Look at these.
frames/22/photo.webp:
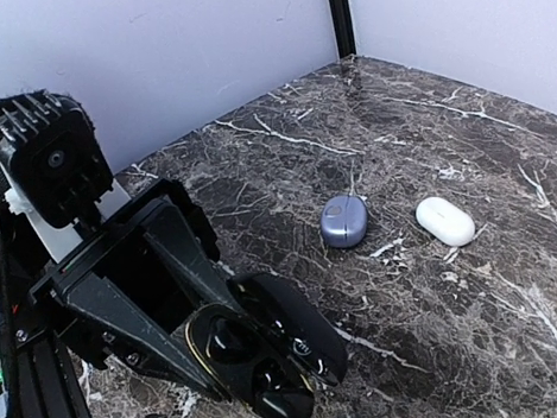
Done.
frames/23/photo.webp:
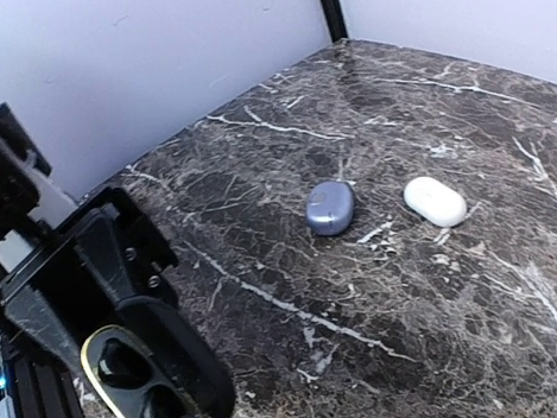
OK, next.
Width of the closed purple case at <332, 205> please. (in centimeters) About 4.6 centimeters.
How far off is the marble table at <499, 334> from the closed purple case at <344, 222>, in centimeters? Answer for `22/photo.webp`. Looks like 17.8 centimeters.
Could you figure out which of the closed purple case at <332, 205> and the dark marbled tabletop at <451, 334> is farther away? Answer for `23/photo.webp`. The closed purple case, by depth.
